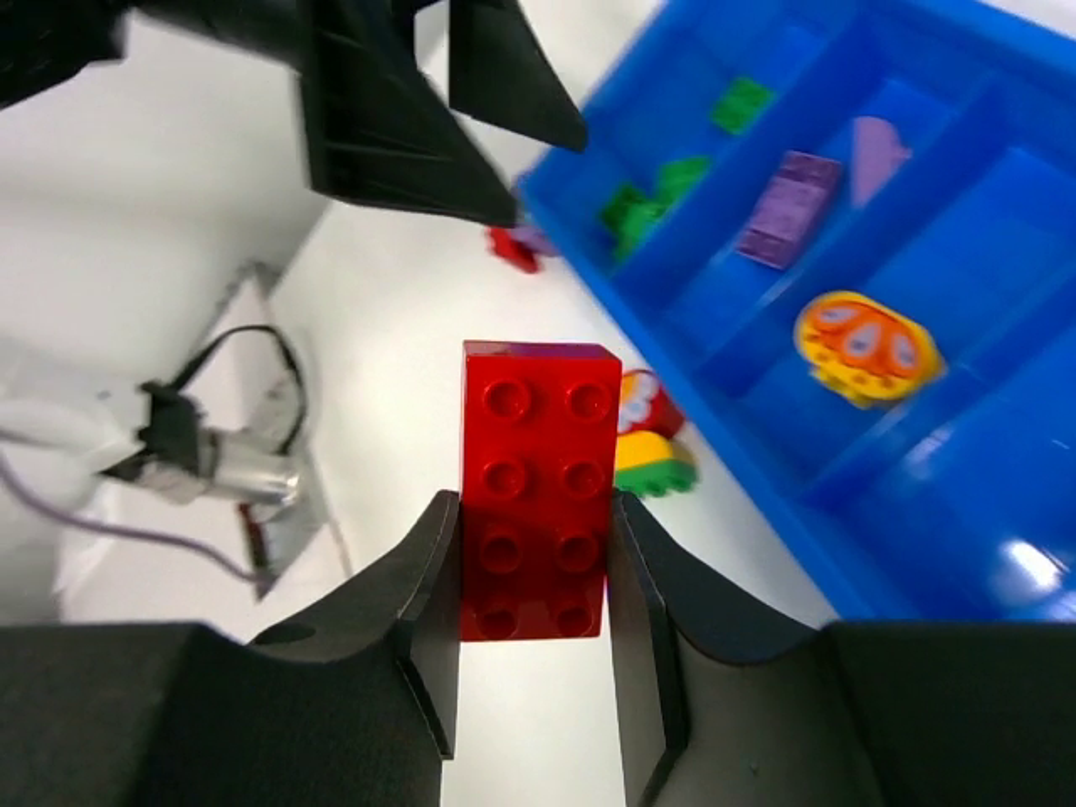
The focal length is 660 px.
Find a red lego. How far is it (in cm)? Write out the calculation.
Pixel: (540, 402)
Opposite edges: (463, 490), (611, 495)
Span in the image = sqrt((611 - 463)^2 + (495 - 490)^2) = 148 px
Physical span: about 3.0 cm
Distance from the camera = focal length * physical span / span in the image = 660 * 3.0 / 148 = 13.4 cm
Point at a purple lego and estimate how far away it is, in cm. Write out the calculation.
Pixel: (794, 202)
Opposite edges: (762, 261), (818, 157)
Span in the image = sqrt((818 - 762)^2 + (261 - 157)^2) = 118 px
Physical span: about 6.2 cm
Distance from the camera = focal length * physical span / span in the image = 660 * 6.2 / 118 = 34.7 cm
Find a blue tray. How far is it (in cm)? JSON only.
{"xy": [932, 505], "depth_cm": 29.9}
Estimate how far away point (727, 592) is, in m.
0.089
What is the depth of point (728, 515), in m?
0.364
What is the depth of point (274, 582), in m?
0.626
